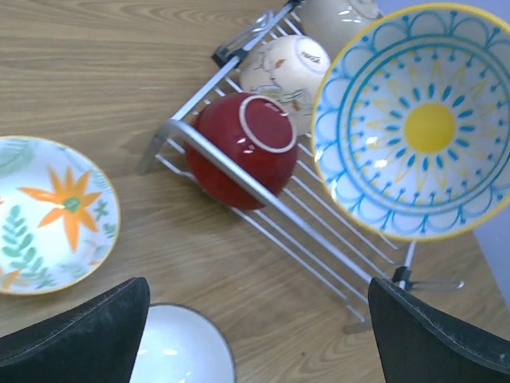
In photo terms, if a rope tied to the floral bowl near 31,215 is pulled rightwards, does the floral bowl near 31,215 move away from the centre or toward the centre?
toward the centre
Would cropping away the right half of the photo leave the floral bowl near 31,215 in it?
yes
